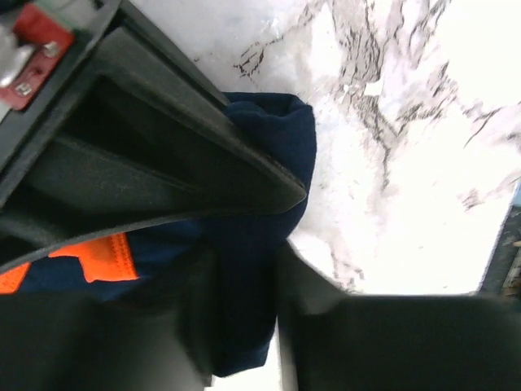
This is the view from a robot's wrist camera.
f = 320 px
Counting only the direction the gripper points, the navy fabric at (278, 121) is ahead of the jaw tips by 0.5 centimeters.
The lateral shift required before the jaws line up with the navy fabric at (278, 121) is 1.1 centimeters to the right.
